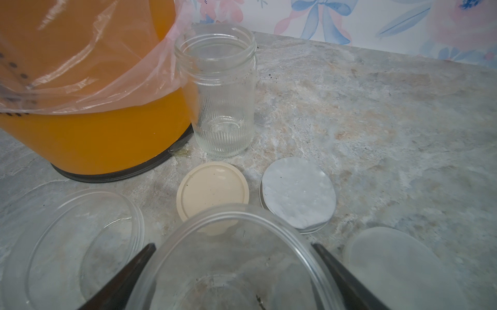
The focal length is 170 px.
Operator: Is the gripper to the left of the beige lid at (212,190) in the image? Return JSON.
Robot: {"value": false}
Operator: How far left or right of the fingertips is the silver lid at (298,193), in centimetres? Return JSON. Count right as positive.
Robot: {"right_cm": 7}
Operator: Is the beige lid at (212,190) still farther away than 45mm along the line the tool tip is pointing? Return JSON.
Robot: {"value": true}
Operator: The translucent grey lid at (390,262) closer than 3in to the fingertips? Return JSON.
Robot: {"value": false}
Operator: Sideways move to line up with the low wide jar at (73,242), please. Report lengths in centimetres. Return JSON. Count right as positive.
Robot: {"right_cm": -17}
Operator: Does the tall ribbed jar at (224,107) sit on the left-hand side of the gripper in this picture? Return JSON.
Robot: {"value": true}
